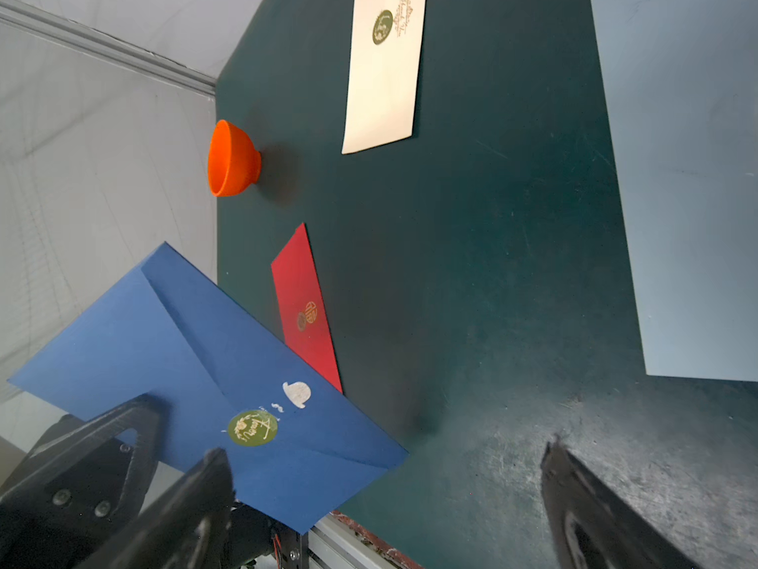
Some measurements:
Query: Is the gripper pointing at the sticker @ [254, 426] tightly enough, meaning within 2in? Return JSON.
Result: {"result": false}
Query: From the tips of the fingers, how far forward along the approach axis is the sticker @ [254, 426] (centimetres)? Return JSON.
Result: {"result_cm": 8.9}
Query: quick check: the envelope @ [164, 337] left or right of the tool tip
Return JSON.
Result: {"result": "left"}
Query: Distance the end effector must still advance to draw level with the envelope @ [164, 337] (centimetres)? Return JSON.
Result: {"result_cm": 8.4}
